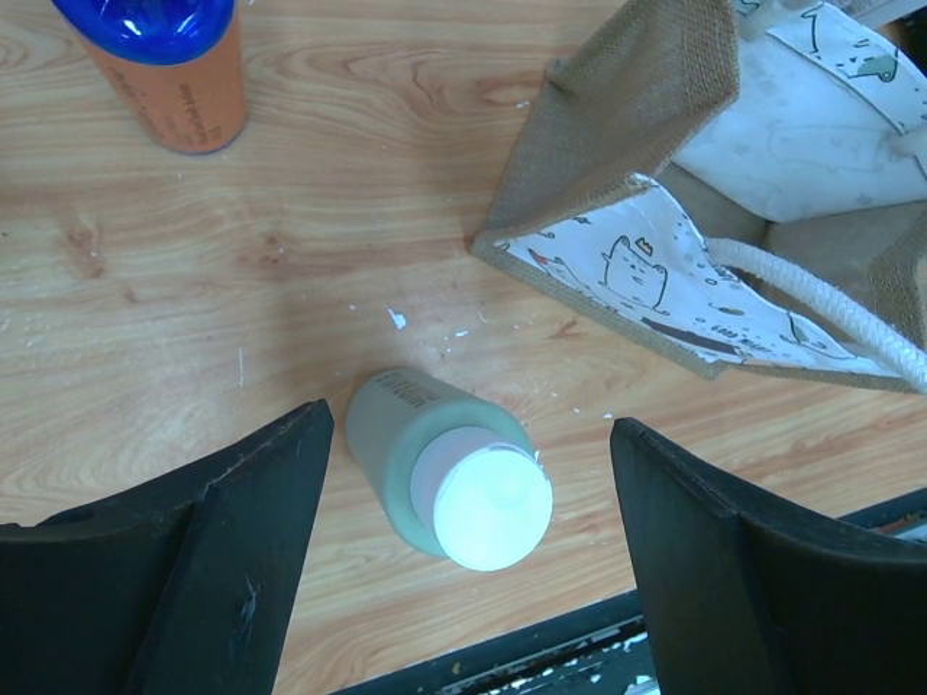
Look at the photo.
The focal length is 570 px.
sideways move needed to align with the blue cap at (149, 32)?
My estimate is 0.103m left.
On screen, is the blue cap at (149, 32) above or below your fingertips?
In the image, the blue cap at (149, 32) is above the fingertips.
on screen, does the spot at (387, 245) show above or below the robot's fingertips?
In the shot, the spot at (387, 245) is above the robot's fingertips.
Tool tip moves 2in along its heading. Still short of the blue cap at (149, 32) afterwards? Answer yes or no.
yes
